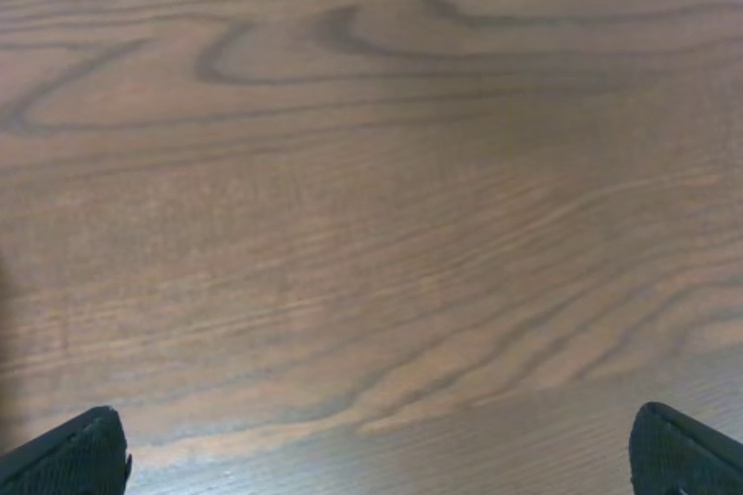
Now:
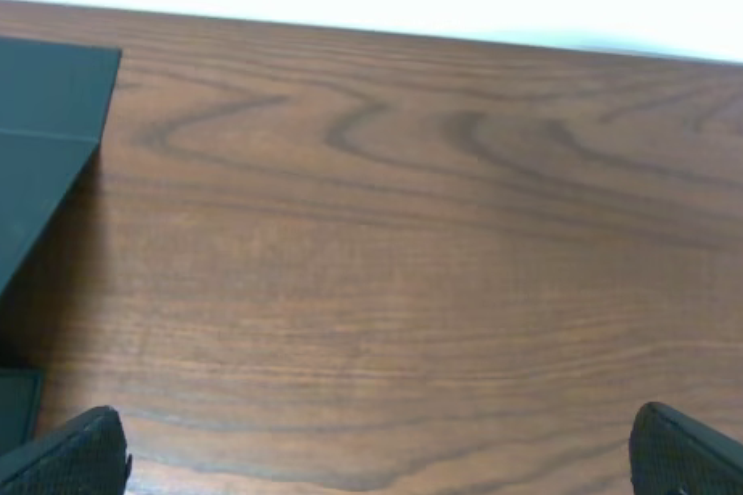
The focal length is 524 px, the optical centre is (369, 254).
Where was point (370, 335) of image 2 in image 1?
[295, 264]
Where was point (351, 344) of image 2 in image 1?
[278, 279]
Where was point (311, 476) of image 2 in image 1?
[271, 417]
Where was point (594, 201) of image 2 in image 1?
[491, 70]
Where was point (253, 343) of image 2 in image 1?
[177, 304]
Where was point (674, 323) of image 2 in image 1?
[596, 173]
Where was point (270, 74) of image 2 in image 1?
[118, 20]
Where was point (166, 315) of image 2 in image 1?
[79, 301]
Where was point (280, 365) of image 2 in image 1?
[211, 319]
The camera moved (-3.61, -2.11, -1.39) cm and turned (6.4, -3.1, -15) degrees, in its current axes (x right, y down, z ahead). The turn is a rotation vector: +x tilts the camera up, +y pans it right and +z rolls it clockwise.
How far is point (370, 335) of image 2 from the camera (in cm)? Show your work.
Match in image 1: (295, 264)
Lens distortion: small
Without the rotation = (295, 264) rotated by (-6.4, 3.1, 15) degrees = (315, 306)
Parallax in x = 315 - 370 = -55 px
Pixels from centre = 315 - 369 = -54 px
Depth = (focal length * move right - pixels from centre * move ahead) / parallax = (524 * (-3.61) - (-54) * (-1.39)) / (-55) = (-1891.64 - 75.06) / (-55) = -1966.7 / (-55) = 35.8 cm
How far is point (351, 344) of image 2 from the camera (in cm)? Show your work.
Match in image 1: (278, 279)
Lens distortion: small
Without the rotation = (278, 279) rotated by (-6.4, 3.1, 15) degrees = (295, 316)
Parallax in x = 295 - 351 = -56 px
Pixels from centre = 295 - 369 = -74 px
Depth = (focal length * move right - pixels from centre * move ahead) / parallax = (524 * (-3.61) - (-74) * (-1.39)) / (-56) = (-1891.64 - 102.86) / (-56) = -1994.5 / (-56) = 35.6 cm
